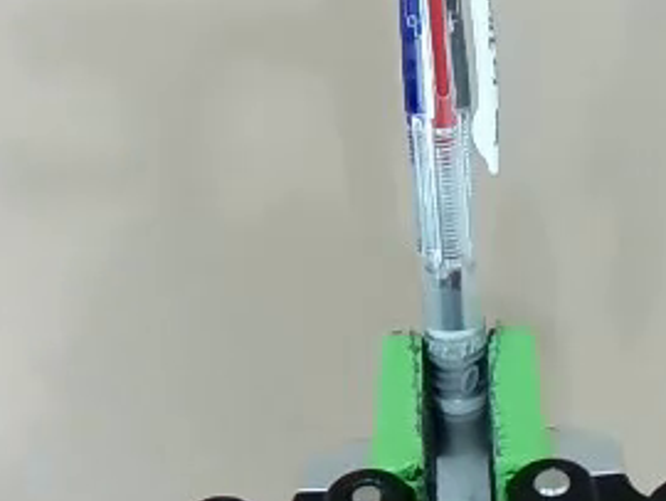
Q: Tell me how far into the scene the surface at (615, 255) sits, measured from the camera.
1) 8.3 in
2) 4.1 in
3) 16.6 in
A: 1)
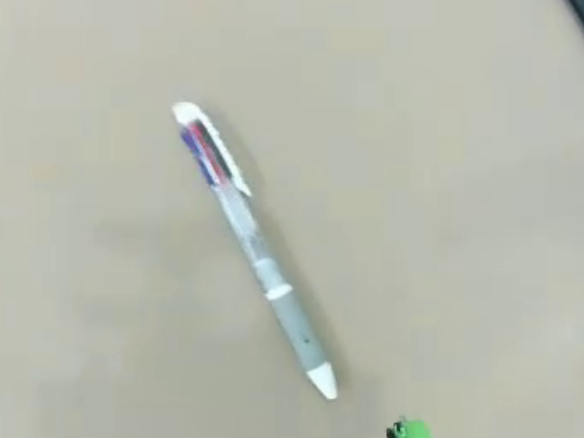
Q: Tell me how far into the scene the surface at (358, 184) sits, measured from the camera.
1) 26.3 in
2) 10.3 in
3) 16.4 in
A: 2)
